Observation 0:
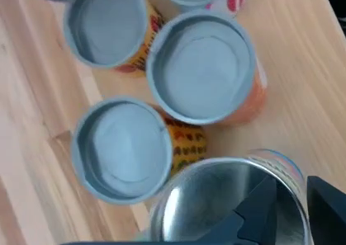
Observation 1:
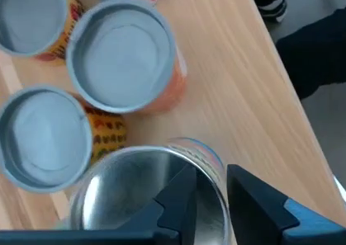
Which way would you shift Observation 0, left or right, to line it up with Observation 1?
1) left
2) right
1)
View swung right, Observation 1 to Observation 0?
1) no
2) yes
1)
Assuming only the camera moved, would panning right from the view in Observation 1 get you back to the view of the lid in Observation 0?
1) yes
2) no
2)
